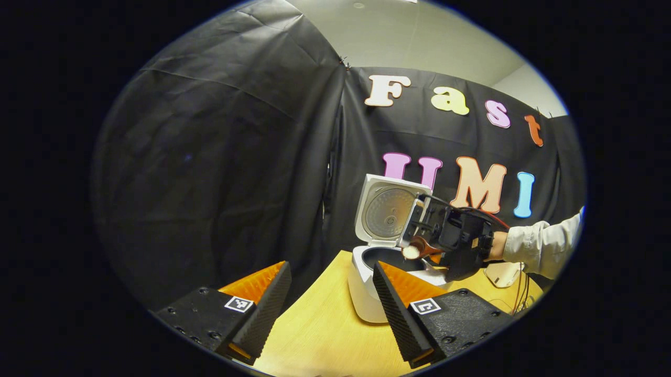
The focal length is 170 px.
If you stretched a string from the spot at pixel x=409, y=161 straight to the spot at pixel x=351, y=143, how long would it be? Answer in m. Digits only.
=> 0.333
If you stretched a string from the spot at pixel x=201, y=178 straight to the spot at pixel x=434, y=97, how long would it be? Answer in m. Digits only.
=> 1.144
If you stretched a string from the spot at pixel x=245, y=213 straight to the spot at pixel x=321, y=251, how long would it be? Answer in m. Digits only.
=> 0.590
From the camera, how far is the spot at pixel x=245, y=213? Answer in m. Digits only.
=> 0.451
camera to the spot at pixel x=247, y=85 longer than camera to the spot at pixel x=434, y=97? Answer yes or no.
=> No.
